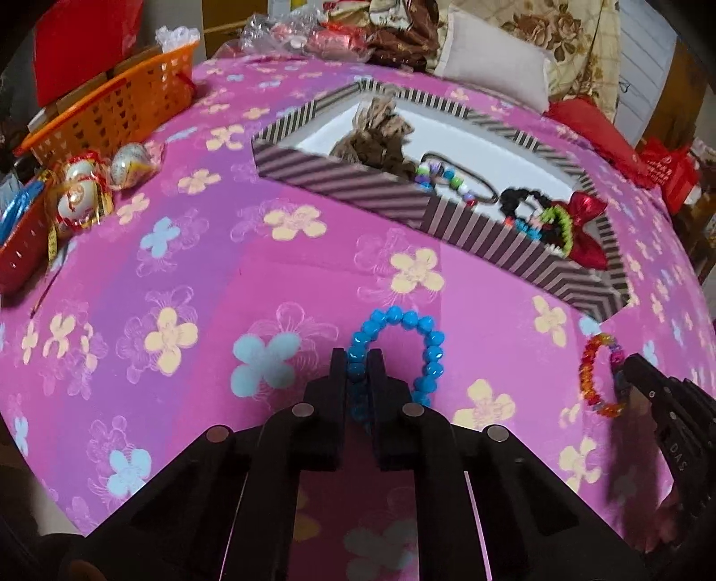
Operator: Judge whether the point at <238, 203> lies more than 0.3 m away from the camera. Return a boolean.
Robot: false
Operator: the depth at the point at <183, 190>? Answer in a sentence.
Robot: From the lens, the point at <183, 190> is about 0.205 m away.
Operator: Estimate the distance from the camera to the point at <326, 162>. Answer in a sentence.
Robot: The point at <326, 162> is at a depth of 0.175 m.
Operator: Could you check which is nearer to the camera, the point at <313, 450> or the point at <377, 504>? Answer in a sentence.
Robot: From the camera's viewpoint, the closer of the point at <313, 450> and the point at <377, 504> is the point at <313, 450>.
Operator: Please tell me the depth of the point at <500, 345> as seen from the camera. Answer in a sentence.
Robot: The distance between the lens and the point at <500, 345> is 0.151 m.
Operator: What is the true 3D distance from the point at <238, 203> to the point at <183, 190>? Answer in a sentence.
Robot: Going straight from the point at <238, 203> to the point at <183, 190> covers 0.069 m.
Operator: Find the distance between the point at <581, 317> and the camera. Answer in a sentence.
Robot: The point at <581, 317> appears at a camera distance of 0.167 m.
